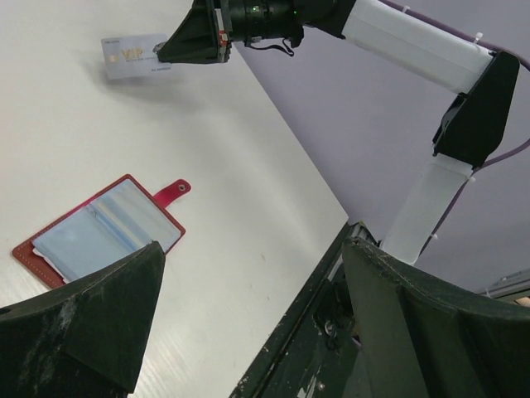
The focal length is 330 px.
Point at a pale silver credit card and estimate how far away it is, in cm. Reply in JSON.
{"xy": [129, 55], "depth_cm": 44.7}
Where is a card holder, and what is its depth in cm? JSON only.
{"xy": [122, 219], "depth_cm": 36.3}
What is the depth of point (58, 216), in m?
0.322
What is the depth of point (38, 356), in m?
0.067
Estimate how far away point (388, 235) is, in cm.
50.6
